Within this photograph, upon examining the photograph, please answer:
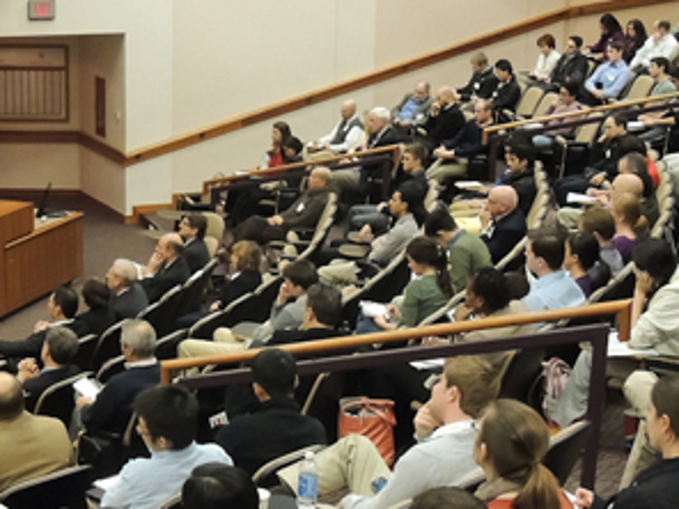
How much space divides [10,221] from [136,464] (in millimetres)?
6281

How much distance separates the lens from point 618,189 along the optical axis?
7.67 m

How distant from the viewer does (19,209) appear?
10438mm

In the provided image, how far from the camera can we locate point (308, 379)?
5.89 m

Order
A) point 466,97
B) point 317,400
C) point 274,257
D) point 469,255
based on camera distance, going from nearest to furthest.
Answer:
point 317,400 → point 469,255 → point 274,257 → point 466,97

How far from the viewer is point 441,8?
15.6m

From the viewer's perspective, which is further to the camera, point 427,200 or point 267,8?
point 267,8

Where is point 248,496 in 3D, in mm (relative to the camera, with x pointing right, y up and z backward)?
(-229, -609, -3425)

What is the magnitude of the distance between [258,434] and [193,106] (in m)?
10.0

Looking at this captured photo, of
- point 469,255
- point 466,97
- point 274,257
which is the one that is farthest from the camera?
point 466,97

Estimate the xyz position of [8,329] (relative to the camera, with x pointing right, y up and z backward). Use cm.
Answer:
(-251, -57, -1014)

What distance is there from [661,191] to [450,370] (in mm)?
4730

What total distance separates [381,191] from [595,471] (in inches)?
262

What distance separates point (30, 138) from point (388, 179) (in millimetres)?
5202

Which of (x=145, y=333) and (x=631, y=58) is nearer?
(x=145, y=333)

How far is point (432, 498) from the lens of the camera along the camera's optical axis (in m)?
3.12

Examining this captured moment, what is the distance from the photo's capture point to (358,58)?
50.1 feet

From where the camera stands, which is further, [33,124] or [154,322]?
[33,124]

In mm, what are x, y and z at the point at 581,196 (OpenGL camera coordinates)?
(1636, 399, -9402)

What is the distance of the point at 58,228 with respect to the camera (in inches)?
437

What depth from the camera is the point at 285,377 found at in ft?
15.8

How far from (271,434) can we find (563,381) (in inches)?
53.9

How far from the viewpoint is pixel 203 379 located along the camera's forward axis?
5.12 m
